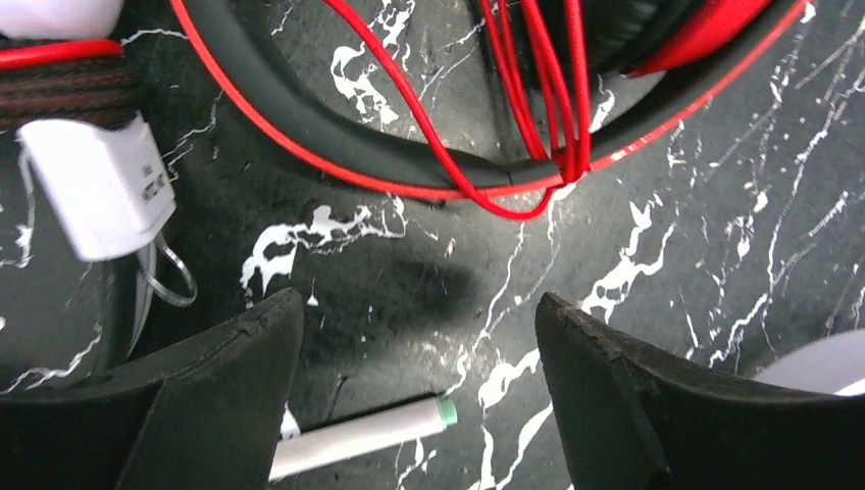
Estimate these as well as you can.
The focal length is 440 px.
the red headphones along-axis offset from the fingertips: 1.4 in
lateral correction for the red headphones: 2.9 in right
